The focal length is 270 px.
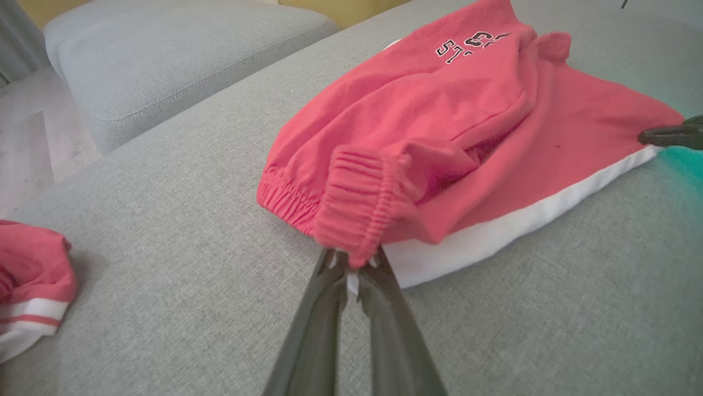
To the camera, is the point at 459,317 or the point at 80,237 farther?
the point at 80,237

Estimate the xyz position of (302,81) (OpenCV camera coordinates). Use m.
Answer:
(-0.051, -0.135, 0.281)

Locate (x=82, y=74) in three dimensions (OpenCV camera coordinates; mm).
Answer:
(-613, -310, 577)

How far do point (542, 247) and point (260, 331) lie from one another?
15.2 cm

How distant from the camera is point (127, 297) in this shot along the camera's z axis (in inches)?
5.65

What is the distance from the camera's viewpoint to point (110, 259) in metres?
0.162

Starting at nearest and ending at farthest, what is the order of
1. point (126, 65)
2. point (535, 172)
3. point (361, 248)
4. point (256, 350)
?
point (361, 248)
point (256, 350)
point (535, 172)
point (126, 65)

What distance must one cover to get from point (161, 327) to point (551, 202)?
220 millimetres

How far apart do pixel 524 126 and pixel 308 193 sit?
125 mm

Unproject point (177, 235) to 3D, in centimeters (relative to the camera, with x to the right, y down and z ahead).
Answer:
(-10.9, 1.6, 16.6)

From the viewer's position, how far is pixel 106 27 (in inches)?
31.76

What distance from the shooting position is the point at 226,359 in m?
0.119

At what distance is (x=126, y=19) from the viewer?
817 millimetres

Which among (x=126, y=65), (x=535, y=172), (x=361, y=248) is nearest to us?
(x=361, y=248)

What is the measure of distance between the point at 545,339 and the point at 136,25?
3.568ft

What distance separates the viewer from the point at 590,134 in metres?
0.181

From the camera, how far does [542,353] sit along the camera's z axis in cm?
11.5

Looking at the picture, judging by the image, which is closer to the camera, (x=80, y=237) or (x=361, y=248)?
(x=361, y=248)

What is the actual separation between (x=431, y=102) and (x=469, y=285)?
0.330 feet

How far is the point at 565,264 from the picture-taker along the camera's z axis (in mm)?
137

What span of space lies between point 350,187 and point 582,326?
5.16 inches

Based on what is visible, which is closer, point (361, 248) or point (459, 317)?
point (361, 248)

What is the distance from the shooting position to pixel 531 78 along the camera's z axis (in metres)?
0.163
